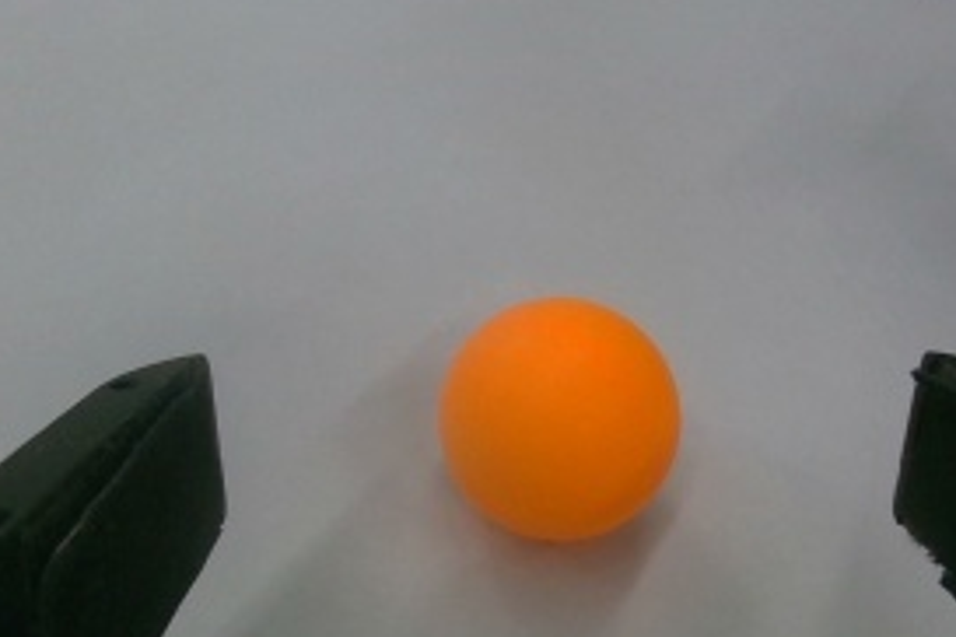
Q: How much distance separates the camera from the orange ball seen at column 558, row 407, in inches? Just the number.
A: 4.3
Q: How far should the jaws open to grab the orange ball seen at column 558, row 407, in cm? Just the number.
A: 3.6
